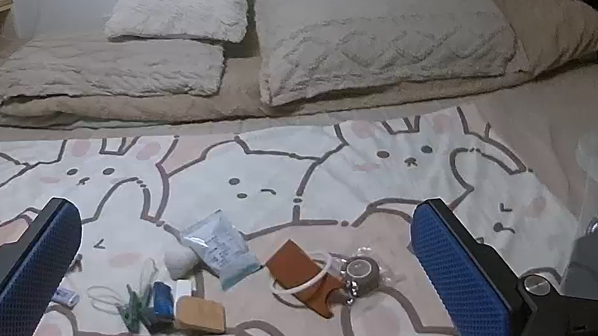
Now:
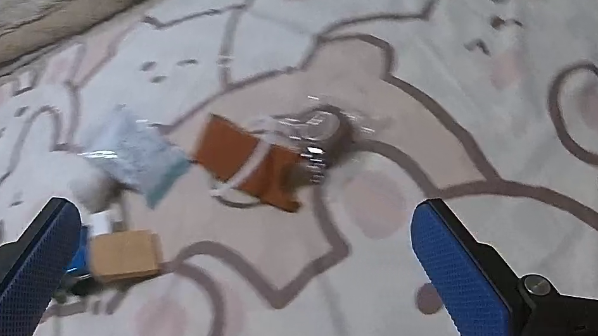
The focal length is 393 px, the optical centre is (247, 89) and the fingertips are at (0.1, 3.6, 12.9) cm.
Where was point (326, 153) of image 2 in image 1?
[359, 287]
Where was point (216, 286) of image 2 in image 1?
out of view
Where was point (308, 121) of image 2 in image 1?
[353, 263]
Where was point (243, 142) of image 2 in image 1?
[308, 265]
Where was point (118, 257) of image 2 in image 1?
[198, 315]
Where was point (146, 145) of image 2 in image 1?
[231, 245]
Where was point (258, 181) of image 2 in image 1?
[309, 293]
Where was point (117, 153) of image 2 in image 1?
[208, 243]
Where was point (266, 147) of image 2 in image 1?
[322, 273]
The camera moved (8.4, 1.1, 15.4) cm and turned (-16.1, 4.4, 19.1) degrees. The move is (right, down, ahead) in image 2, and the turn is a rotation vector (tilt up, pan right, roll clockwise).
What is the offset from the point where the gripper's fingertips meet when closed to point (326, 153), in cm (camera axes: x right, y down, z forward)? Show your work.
In image 1: (359, 287)
Lens distortion: too large to triangulate
Estimated depth ~ 29.2 cm
Right of the camera = (x - centre x) * depth / focal length = (326 - 247) * 29.2 / 393 = 5.9 cm
Down from the camera = (y - centre y) * depth / focal length = (153 - 89) * 29.2 / 393 = 4.8 cm
Offset = (right, down, depth) - fingertips = (5.9, 4.8, 29.2) - (0.1, 3.6, 12.9) = (5.8, 1.2, 16.3) cm
Between the fingers? no
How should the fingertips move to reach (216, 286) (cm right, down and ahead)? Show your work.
In image 1: out of view, so can't triangulate
Estimated depth ~ 26.1 cm
Right of the camera ~ -2.3 cm
Down from the camera ~ 14.4 cm
Offset = (right, down, depth) - fingertips = (-2.3, 14.4, 26.1) - (0.1, 3.6, 12.9) = (-2.4, 10.8, 13.2) cm
Between the fingers? no
